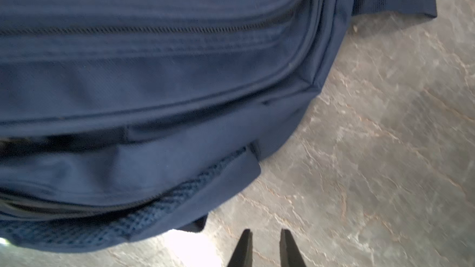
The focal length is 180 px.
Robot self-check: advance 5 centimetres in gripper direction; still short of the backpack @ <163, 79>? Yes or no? No.
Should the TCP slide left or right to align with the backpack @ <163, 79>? Hmm, left.
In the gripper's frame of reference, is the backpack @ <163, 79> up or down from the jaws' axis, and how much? It's 7.2 centimetres up.
